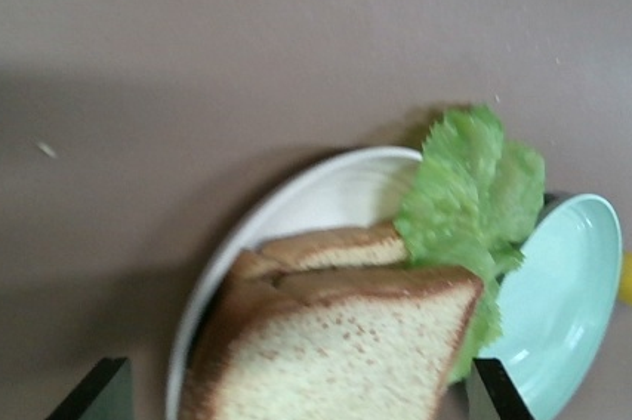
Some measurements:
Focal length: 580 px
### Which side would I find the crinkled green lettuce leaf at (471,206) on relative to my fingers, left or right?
right

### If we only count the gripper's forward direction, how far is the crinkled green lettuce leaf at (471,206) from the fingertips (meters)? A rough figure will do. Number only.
0.15

